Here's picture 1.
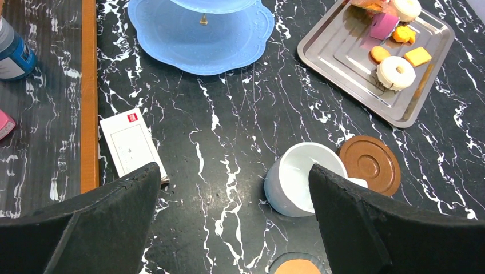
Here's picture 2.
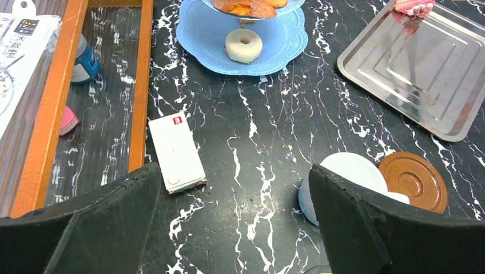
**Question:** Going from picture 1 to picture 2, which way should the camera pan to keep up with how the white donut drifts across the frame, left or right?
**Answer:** left

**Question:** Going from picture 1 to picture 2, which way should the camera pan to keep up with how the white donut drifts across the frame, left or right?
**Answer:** left

